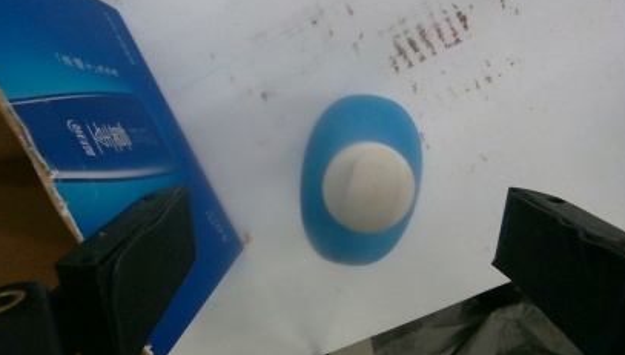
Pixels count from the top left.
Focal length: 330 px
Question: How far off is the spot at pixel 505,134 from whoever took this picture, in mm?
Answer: 295 mm

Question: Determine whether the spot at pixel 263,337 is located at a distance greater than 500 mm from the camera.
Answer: no

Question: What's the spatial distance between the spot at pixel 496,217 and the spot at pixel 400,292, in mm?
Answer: 115 mm

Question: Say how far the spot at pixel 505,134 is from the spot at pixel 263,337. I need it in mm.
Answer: 304 mm

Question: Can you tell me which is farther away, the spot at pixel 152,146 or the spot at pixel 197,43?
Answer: the spot at pixel 197,43

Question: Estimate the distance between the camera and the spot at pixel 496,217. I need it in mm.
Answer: 308 mm

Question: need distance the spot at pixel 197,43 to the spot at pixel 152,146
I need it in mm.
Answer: 109 mm

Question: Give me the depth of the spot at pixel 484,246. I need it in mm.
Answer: 314 mm

